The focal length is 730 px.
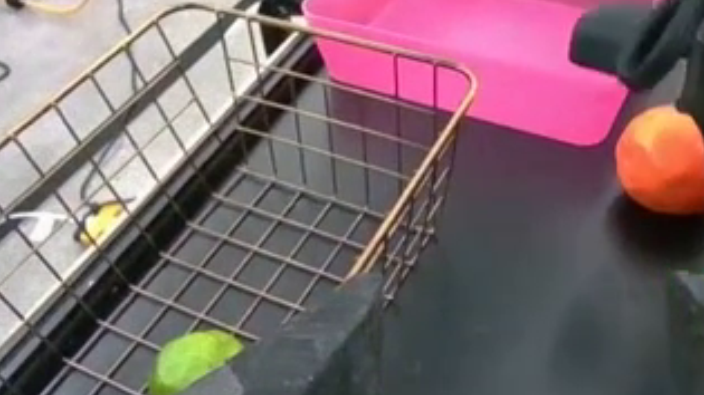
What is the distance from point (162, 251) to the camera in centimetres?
50.7

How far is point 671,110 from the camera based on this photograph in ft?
1.42

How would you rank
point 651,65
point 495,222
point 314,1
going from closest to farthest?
point 651,65
point 495,222
point 314,1

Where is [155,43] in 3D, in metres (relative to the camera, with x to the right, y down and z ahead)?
(-0.583, -0.470, 2.291)

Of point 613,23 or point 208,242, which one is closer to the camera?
point 613,23

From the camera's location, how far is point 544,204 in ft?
1.58

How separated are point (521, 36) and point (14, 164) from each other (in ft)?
5.63

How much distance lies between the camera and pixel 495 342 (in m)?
0.42

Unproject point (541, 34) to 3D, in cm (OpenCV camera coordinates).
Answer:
(16.4, -14.1, 60.3)

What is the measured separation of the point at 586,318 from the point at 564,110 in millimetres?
155

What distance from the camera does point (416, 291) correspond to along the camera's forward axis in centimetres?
45.1

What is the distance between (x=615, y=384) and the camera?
0.39 metres

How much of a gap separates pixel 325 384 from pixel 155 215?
447 millimetres

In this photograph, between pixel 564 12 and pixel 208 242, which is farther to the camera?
pixel 564 12

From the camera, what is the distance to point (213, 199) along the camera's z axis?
531 millimetres

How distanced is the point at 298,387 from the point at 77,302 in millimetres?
429

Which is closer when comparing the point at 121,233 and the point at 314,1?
the point at 121,233

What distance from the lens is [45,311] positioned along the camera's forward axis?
1.510 feet

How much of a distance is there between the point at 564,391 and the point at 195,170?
29.7 cm

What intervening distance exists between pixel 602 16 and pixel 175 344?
27.7cm

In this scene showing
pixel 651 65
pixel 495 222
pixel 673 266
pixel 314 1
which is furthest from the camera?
pixel 314 1

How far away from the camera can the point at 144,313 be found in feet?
1.55

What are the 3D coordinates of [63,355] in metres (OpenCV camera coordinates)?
(-0.166, 0.093, 0.457)
